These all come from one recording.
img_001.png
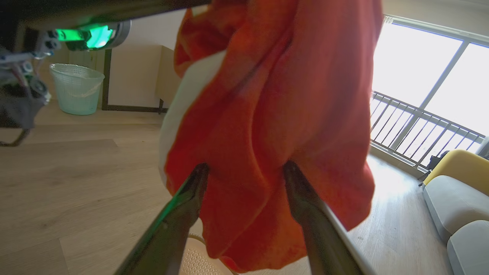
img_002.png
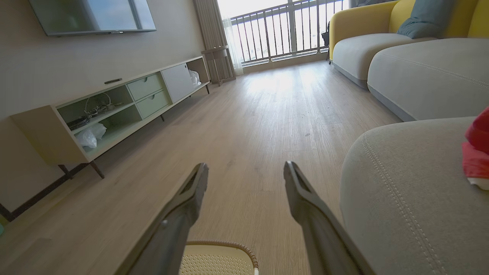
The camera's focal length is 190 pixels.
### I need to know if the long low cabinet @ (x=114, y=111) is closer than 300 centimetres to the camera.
yes

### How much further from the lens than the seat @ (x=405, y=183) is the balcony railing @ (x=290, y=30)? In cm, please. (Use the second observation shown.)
~295 centimetres

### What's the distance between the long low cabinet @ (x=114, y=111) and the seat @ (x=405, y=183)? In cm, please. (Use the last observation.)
~154 centimetres

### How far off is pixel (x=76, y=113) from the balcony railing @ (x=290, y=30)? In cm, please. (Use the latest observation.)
~322 centimetres

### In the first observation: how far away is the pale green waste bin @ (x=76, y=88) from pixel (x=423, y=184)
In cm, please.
~341 centimetres

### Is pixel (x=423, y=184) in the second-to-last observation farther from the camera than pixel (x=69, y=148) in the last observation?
yes

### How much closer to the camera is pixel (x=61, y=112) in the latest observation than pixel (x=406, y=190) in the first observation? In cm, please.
87 centimetres

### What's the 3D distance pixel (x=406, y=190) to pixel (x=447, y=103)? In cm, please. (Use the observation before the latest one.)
~167 centimetres

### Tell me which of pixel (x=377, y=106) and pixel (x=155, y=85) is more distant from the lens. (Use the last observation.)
pixel (x=155, y=85)

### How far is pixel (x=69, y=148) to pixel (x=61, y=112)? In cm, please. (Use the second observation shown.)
~28 centimetres

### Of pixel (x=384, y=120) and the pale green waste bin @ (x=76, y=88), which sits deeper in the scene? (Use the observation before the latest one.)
pixel (x=384, y=120)

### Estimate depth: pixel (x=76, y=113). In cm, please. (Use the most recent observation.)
~124 centimetres

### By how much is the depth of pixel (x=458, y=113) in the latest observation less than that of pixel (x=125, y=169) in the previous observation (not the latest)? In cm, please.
24 centimetres

